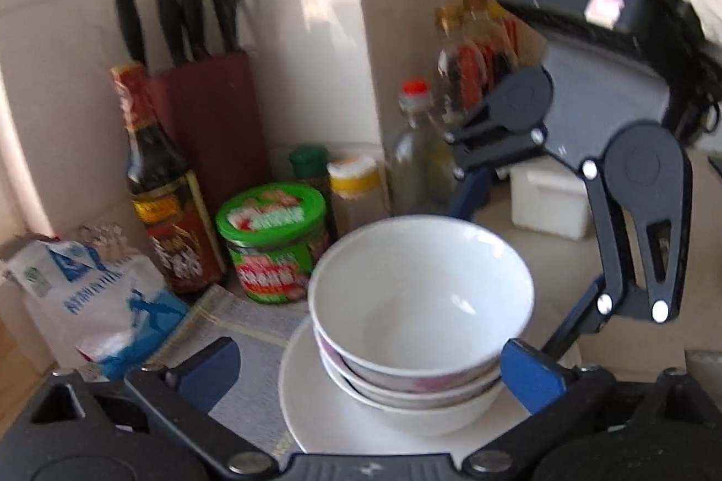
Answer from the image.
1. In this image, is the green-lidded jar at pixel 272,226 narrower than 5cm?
No
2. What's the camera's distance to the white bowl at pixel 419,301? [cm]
~23.6cm
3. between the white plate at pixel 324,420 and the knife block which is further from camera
The knife block
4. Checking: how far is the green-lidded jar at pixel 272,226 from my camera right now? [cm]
~35.1cm
